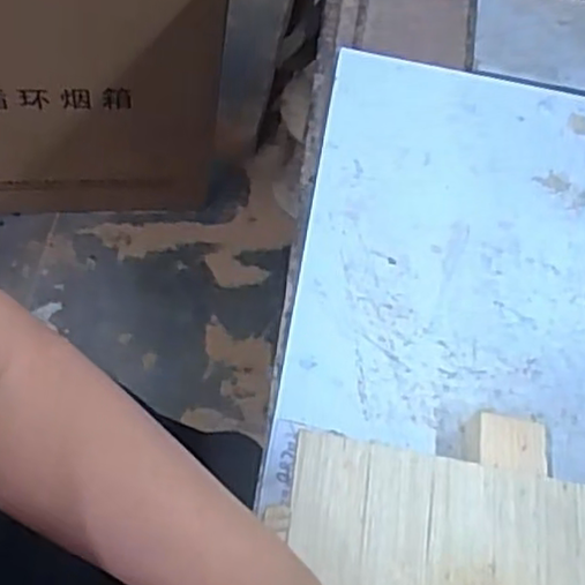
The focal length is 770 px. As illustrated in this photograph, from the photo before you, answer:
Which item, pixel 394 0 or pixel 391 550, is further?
pixel 394 0

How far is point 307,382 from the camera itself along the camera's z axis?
0.463m

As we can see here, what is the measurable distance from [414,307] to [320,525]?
16.1 cm

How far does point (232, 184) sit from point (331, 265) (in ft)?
2.926

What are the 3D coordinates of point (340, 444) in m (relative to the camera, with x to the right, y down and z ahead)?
(0.024, 0.081, 0.419)

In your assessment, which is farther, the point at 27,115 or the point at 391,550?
the point at 27,115

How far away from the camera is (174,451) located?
338 millimetres

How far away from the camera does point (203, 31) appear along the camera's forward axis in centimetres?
102.3

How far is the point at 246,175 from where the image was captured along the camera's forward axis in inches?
53.43

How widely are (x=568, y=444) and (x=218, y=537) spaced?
244mm

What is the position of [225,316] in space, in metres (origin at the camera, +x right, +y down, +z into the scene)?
(-0.110, 0.039, 1.233)

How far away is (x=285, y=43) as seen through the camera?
1163 mm

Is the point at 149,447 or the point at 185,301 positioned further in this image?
the point at 185,301

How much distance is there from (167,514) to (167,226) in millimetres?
1014

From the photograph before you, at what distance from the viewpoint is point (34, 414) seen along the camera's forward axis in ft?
0.979

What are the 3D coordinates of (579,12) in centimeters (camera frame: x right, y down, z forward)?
(22.3, -22.2, 64.9)

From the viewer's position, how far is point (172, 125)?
1.134 metres

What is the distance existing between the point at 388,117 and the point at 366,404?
0.712 feet

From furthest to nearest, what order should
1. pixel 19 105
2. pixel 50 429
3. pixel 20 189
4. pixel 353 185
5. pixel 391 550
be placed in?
pixel 20 189 → pixel 19 105 → pixel 353 185 → pixel 391 550 → pixel 50 429

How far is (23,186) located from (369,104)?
2.551 ft

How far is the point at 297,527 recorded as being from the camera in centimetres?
39.5

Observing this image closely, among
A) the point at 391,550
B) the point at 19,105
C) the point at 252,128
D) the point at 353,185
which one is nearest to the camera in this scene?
the point at 391,550

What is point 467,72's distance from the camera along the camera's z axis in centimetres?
60.1
